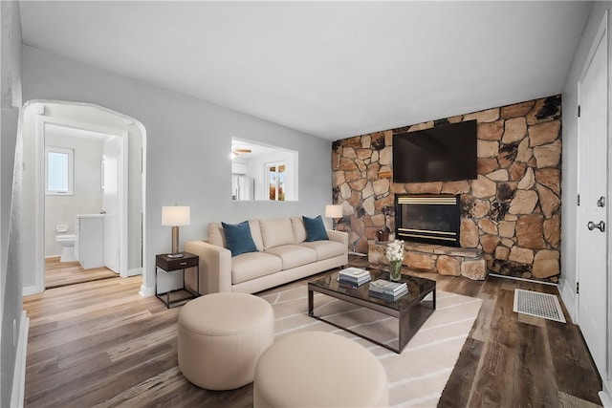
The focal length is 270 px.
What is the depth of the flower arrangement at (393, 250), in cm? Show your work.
Opposite edges: (395, 239), (395, 261)
True size ≈ 21.2 cm
Size in pixels = 261 − 239 = 22 px
Depth = focal length × true size ÷ size in pixels = 270 × 21.2 ÷ 22 = 260.2 cm
